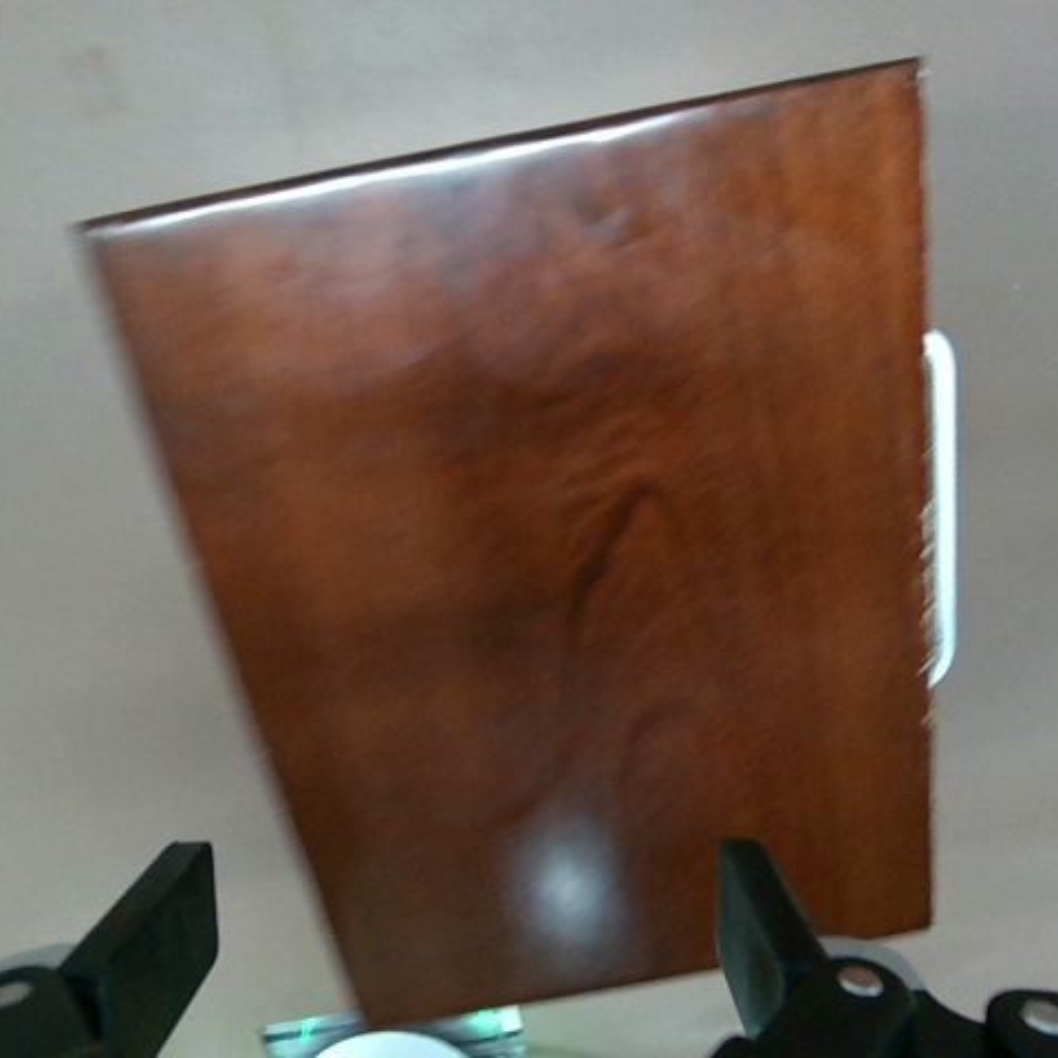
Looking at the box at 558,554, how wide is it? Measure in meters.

Probably around 0.249 meters.

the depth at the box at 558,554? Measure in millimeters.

Roughly 296 millimeters from the viewpoint.

